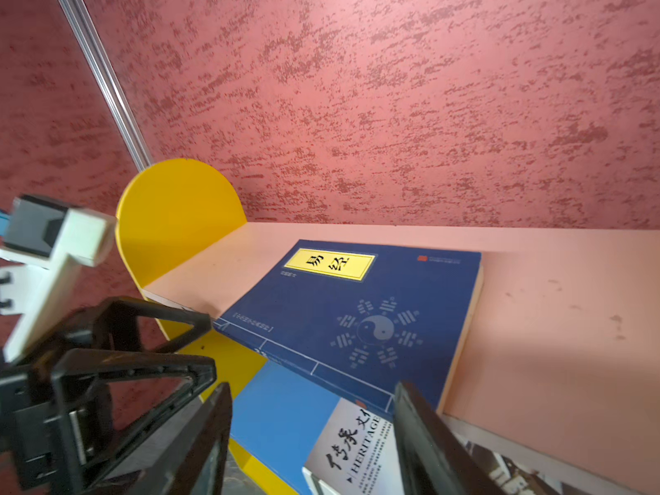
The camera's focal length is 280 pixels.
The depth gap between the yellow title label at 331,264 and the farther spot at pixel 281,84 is 6.0 inches.
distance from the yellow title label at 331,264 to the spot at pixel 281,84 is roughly 12.0 inches
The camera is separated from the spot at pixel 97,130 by 23.8 inches.
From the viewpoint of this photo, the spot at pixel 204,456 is 2.9 inches away.
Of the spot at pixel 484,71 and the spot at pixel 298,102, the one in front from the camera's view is the spot at pixel 484,71.
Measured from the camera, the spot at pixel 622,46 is 10.6 inches away.
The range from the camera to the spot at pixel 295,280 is 10.3 inches.
